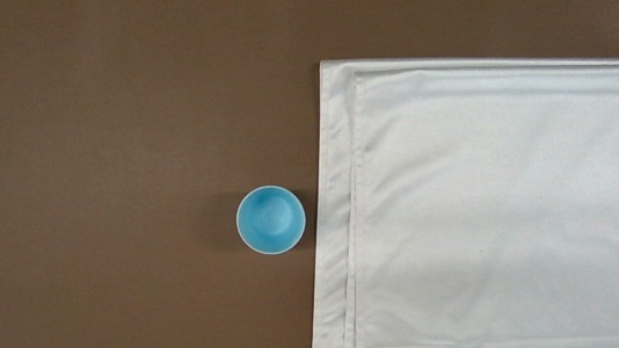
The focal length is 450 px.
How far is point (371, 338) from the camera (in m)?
0.589
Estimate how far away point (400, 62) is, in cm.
56.4
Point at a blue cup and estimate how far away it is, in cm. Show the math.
Pixel: (271, 219)
Opposite edges: (237, 220), (305, 220)
Size in pixels = 305 - 237 = 68 px
True size ≈ 8.3 cm
Depth = focal length · true size / size in pixels = 450 · 8.3 / 68 = 54.9 cm
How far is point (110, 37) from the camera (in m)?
0.576
